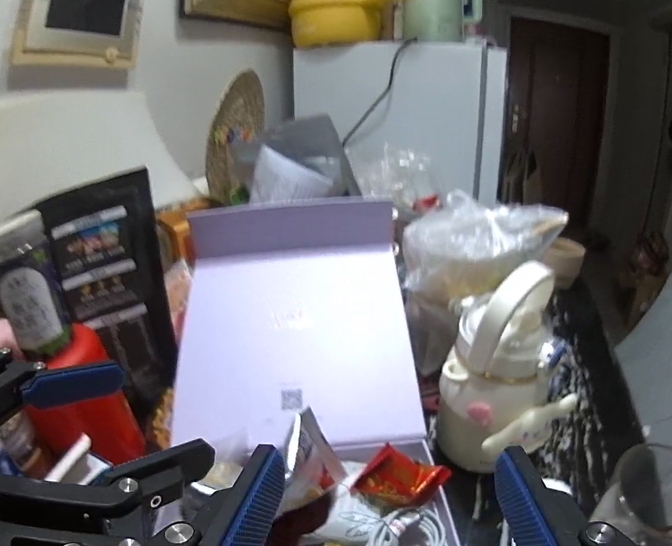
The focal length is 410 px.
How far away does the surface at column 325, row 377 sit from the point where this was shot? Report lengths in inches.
13.7 in
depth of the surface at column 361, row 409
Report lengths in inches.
12.9 in
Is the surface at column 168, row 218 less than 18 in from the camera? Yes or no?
No
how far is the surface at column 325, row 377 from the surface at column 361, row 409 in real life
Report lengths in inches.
1.7 in
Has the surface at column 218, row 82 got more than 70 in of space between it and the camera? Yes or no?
No
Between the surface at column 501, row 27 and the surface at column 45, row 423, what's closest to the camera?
The surface at column 45, row 423
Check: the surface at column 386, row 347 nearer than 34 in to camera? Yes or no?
Yes
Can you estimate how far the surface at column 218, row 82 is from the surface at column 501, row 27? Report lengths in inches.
127.3 in
